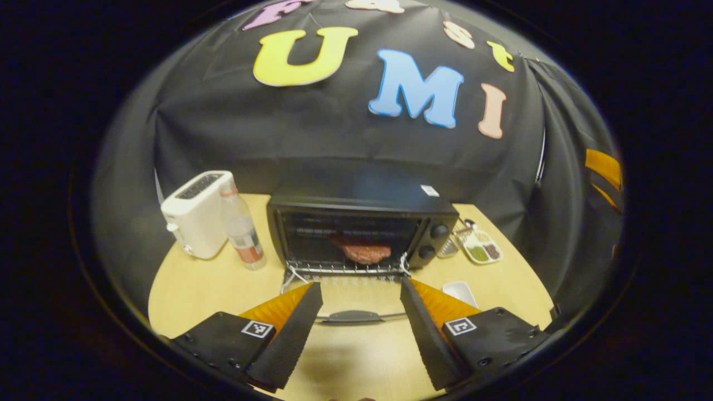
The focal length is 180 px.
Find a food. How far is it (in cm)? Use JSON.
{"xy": [367, 252], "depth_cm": 35.0}
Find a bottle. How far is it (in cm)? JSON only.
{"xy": [236, 216], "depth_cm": 27.3}
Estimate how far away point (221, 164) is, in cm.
53.6
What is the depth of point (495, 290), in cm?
33.2
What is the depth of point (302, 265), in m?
0.355
